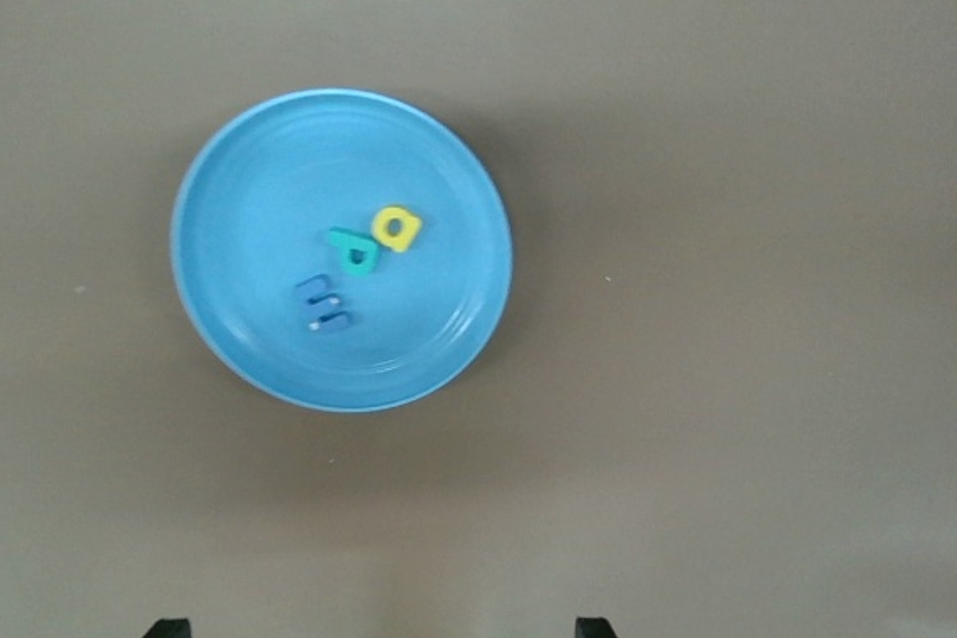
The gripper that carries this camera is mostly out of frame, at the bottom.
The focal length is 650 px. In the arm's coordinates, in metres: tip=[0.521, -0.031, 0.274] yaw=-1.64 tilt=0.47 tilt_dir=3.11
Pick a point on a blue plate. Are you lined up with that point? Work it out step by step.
Blue plate: pixel (312, 161)
Going straight down, the gripper lands at: (398, 254)
Error right in the image: about -0.047 m
Error up in the image: about 0.056 m
Image right, in the arm's axes = (cos(yaw), sin(yaw)) = (cos(-1.64), sin(-1.64)) = (-0.069, -0.998)
Image up, in the arm's axes = (-sin(yaw), cos(yaw)) = (0.998, -0.069)
Move = error right * image right + error up * image up = -0.047 * (-0.069, -0.998) + 0.056 * (0.998, -0.069) = (0.059, 0.043) m
New position = tip + move = (0.521, -0.031) + (0.059, 0.043) = (0.580, 0.012) m
Length of the move = sqrt(0.059^2 + 0.043^2) = 0.073 m
Lined up (within 0.02 m)? 0.073 >= 0.02, so no
